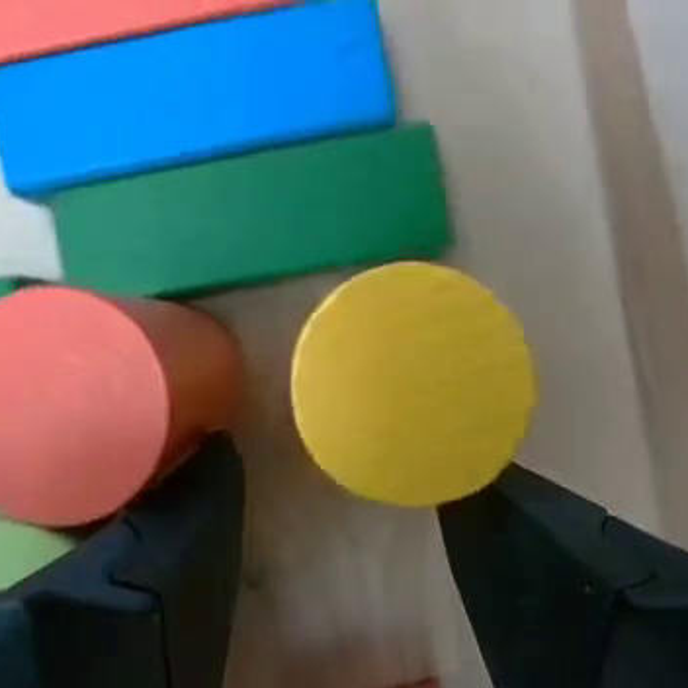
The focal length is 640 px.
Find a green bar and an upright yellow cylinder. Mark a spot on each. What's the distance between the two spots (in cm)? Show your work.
Green bar: pixel (257, 208), depth: about 12.1 cm
Upright yellow cylinder: pixel (413, 384), depth: about 7.2 cm
Difference across the image: about 3.7 cm
Depth difference = 12.1 - 7.2 = 4.9 cm
Total distance = sqrt(difference across the image^2 + depth difference^2) = sqrt(3.7^2 + 4.9^2) = 6.1 cm
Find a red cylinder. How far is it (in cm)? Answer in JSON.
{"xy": [65, 403], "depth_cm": 7.7}
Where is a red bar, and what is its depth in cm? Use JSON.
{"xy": [20, 40], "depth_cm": 11.9}
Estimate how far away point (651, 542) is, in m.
0.067
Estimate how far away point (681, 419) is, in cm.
13.5
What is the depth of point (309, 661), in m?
0.141
